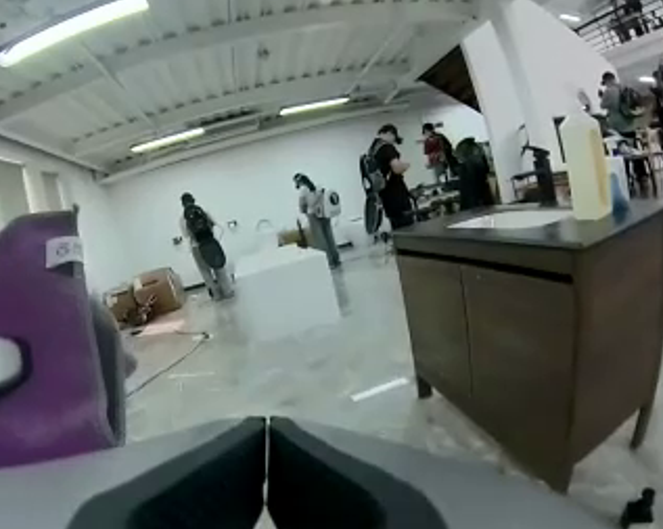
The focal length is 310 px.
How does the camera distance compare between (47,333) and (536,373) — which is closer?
(47,333)

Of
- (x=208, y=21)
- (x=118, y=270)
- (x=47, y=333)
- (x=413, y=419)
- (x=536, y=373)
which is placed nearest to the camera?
(x=47, y=333)

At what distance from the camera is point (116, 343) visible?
0.138m

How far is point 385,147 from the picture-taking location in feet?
11.179

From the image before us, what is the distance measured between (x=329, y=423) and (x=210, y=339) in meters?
1.857

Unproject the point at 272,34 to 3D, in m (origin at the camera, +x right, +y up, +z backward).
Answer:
(-0.511, 2.373, -2.799)

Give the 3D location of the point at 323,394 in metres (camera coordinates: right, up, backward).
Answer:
(-0.030, -0.699, -1.651)

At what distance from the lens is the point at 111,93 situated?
2989 millimetres

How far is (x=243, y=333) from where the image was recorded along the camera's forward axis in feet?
9.314

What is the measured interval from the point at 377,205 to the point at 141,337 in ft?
10.572

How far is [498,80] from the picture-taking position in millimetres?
3791

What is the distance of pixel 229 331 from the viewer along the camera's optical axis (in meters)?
2.991

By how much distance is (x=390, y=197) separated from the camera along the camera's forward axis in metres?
3.483

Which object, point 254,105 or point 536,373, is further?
point 254,105

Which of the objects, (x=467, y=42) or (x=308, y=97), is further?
(x=308, y=97)

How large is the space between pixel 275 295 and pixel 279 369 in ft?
2.258

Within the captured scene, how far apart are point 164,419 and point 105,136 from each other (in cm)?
441.7

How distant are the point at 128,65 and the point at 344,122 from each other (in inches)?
135.97

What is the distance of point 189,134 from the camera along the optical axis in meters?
4.407

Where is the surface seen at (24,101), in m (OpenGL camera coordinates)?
(-3.107, 1.763, -2.113)

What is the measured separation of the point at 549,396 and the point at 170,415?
185.9cm

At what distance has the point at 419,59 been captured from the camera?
14.877ft

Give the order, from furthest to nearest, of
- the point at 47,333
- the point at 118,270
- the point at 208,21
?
the point at 118,270 → the point at 208,21 → the point at 47,333
